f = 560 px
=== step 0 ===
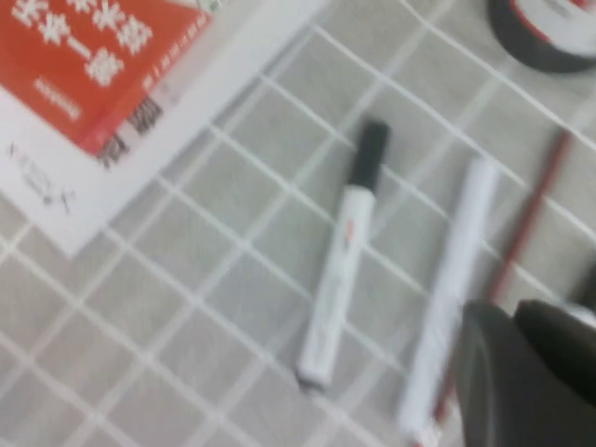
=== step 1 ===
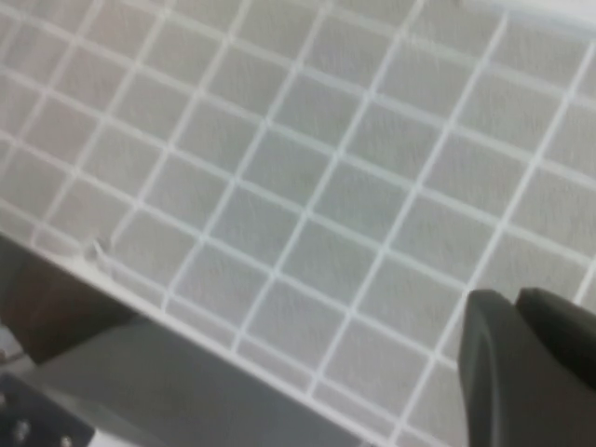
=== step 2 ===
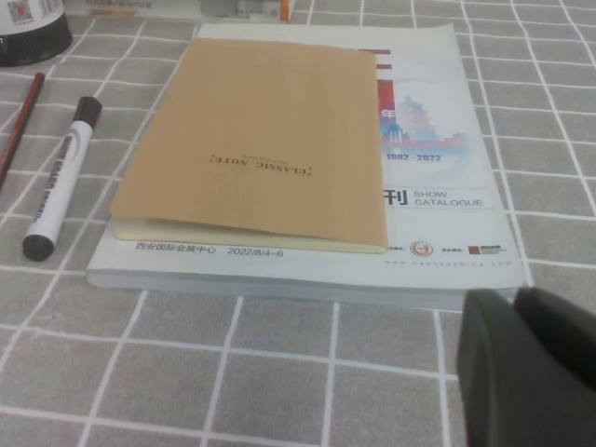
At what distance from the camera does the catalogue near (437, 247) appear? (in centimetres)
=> 28.6cm
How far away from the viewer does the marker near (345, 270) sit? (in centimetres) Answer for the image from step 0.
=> 29.5cm
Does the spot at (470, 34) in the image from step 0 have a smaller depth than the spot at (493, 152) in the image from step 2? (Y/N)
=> Y
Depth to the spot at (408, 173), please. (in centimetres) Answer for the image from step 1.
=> 30.5cm
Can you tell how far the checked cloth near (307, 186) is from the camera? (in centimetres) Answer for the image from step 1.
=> 31.6cm
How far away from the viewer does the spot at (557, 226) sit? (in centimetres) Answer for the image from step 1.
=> 28.5cm
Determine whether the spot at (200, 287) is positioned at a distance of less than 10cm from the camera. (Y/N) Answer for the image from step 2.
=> N
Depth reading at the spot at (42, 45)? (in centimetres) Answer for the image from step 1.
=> 37.1cm
